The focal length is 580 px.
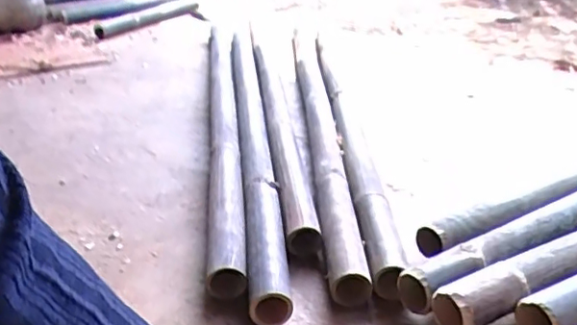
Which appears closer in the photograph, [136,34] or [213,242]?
[213,242]

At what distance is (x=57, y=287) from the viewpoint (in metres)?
0.218

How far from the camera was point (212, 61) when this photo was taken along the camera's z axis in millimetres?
1779

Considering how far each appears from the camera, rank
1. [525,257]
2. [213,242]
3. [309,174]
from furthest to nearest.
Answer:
[309,174], [213,242], [525,257]

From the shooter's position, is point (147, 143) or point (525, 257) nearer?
point (525, 257)

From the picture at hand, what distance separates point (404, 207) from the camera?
3.672 ft

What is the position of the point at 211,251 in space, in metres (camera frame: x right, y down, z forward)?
(-0.119, 0.137, 0.899)

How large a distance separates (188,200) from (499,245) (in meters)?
0.567

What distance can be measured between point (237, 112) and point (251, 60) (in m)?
0.388

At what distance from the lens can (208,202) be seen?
1073 mm

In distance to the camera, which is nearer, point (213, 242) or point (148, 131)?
point (213, 242)

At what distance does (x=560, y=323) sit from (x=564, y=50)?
6.533 ft

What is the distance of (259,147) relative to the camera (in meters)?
1.242

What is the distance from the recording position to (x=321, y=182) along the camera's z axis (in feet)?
3.566

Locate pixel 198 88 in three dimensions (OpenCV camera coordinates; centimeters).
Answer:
(-24.8, -20.3, 161.3)

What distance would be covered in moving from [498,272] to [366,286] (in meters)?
0.178

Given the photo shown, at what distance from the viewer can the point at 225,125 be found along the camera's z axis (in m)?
1.286

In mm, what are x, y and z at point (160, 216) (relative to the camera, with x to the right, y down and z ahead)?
(-235, 100, 1071)

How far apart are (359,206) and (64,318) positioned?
2.561ft

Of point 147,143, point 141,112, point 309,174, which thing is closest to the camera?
point 309,174

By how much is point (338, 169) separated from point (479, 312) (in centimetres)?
42.9

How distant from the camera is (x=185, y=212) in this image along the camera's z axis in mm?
1077

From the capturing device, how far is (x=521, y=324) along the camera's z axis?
745mm
